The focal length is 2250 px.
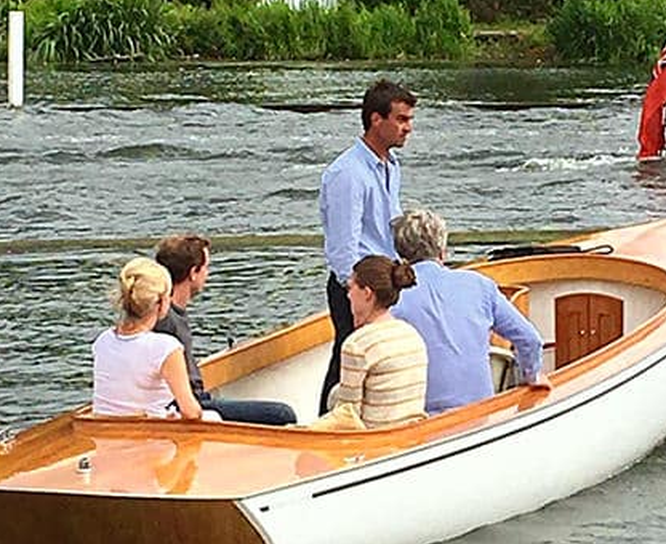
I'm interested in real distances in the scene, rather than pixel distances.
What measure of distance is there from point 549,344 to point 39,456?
3.99 m

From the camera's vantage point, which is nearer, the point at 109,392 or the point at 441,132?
the point at 109,392

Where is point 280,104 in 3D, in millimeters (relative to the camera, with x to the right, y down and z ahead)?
(-839, -2698, 36228)

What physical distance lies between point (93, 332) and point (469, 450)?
238 inches

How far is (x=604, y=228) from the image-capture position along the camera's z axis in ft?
66.1

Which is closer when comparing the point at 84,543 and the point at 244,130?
the point at 84,543

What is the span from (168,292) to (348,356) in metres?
0.76

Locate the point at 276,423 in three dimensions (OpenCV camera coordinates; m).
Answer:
(-0.24, 0.63, 9.34)

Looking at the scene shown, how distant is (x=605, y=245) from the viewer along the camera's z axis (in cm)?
1257

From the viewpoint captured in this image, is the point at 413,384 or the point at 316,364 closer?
the point at 413,384

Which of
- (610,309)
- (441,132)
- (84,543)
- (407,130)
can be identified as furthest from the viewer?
(441,132)

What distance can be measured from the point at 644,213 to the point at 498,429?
12.8 meters

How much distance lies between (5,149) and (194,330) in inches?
557

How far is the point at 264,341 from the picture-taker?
34.3 ft

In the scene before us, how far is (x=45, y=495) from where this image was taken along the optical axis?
26.6 ft

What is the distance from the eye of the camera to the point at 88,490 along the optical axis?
8101 millimetres

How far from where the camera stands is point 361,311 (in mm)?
9020

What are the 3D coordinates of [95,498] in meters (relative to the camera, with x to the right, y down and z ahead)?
(-0.85, 0.81, 8.05)

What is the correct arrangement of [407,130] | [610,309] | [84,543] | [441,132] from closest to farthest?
1. [84,543]
2. [407,130]
3. [610,309]
4. [441,132]

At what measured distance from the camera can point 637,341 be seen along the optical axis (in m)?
10.5

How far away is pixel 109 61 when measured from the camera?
48.6m

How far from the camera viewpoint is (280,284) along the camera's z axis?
16.7 metres

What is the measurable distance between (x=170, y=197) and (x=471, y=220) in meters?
3.72
